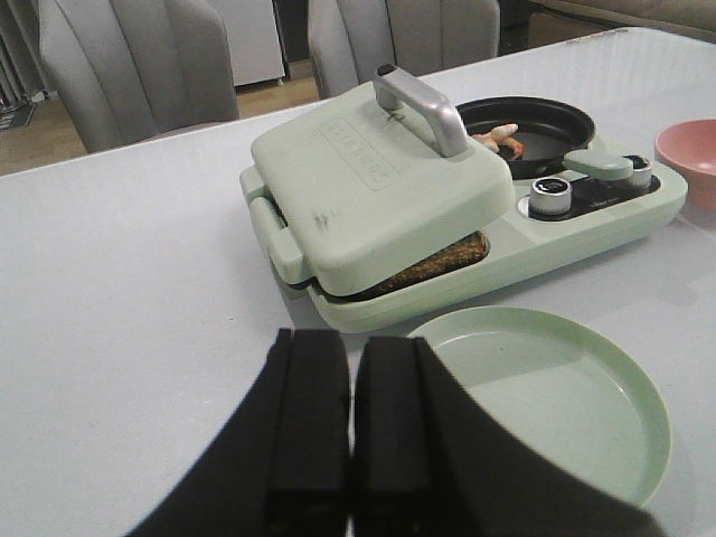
Input: In terms of depth, which comes first from the camera: the point at (135, 139) or the point at (123, 309)?
Output: The closer one is the point at (123, 309).
Input: In terms of depth, which comes first from the camera: the point at (471, 484) or the point at (60, 500)?
Output: The closer one is the point at (471, 484).
Input: In terms of depth, which comes first from the camera: the point at (207, 371) or the point at (650, 465)?
Output: The closer one is the point at (650, 465).
Input: What is the distance between the camera and the point at (166, 303)?
Output: Estimated at 51.9 centimetres.
Input: Can you estimate how far the point at (123, 309) is from the point at (135, 139)?
Output: approx 127.9 centimetres
Input: I'm wondering how far the point at (471, 484) is from the point at (60, 500).
Output: Roughly 38.4 centimetres.
